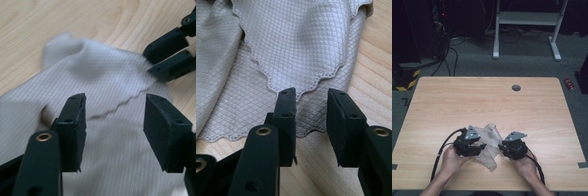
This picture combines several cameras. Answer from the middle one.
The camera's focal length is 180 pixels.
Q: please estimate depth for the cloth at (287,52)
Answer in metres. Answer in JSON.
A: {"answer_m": 0.135}
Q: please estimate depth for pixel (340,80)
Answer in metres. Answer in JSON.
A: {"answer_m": 0.117}
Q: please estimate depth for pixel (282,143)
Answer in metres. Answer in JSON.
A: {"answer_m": 0.071}
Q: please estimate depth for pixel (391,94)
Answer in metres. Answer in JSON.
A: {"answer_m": 0.119}
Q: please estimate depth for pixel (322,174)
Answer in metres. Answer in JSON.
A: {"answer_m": 0.098}
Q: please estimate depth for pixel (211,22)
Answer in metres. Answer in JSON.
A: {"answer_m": 0.150}
